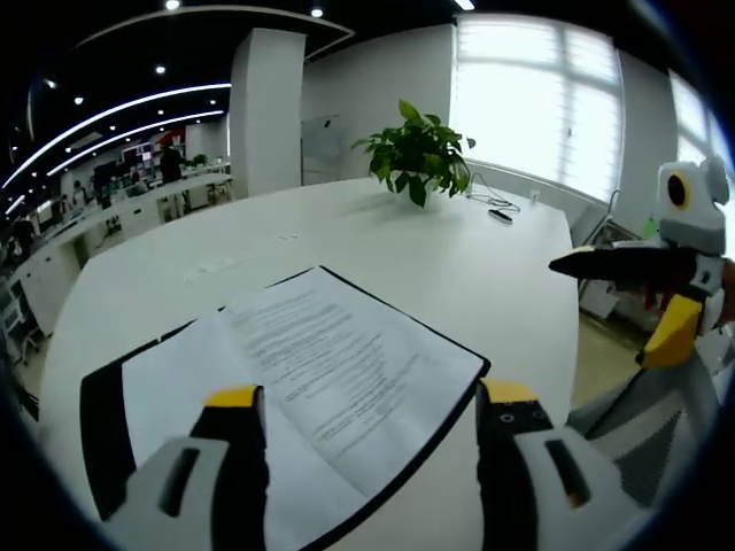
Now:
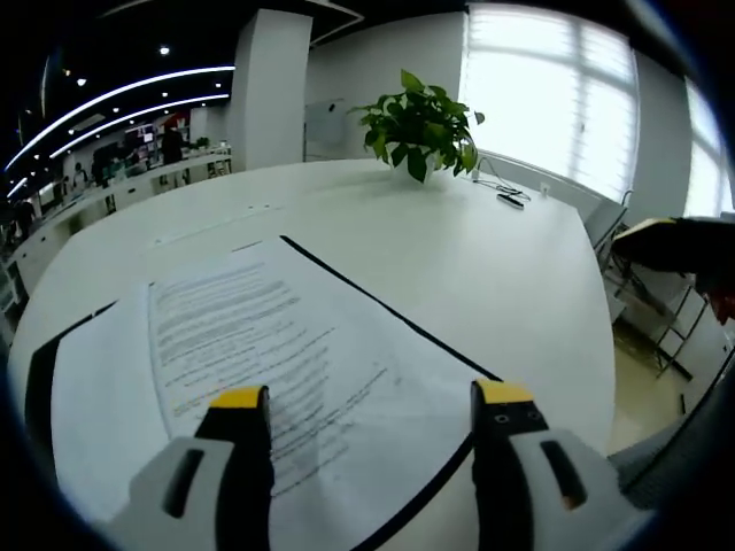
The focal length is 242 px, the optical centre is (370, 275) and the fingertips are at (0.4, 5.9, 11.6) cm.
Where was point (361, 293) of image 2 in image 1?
[391, 308]
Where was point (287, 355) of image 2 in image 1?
[355, 352]
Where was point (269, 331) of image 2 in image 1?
[338, 338]
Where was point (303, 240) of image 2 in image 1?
[337, 267]
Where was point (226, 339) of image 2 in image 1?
[310, 346]
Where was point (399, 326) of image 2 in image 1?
[422, 330]
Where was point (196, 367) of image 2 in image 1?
[295, 367]
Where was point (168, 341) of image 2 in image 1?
[262, 353]
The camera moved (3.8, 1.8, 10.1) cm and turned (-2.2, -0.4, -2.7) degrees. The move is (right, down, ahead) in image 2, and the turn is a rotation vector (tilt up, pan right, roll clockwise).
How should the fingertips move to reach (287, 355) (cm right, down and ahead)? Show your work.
Same point in image 1: (355, 352)
Lens distortion: too large to triangulate
Depth: about 14.8 cm
Right of the camera: about -5.5 cm
Down from the camera: about 5.3 cm
From the fingertips = (right, down, depth) - fingertips = (-5.5, 5.3, 14.8) - (0.4, 5.9, 11.6) = (-5.9, -0.6, 3.2) cm
Is that point where the fingertips would close? no
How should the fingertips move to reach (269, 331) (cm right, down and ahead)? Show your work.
Same point in image 1: (338, 338)
Lens distortion: too large to triangulate
Depth: about 16.4 cm
Right of the camera: about -7.4 cm
Down from the camera: about 4.1 cm
From the fingertips = (right, down, depth) - fingertips = (-7.4, 4.1, 16.4) - (0.4, 5.9, 11.6) = (-7.8, -1.8, 4.8) cm
Is that point where the fingertips would close? no
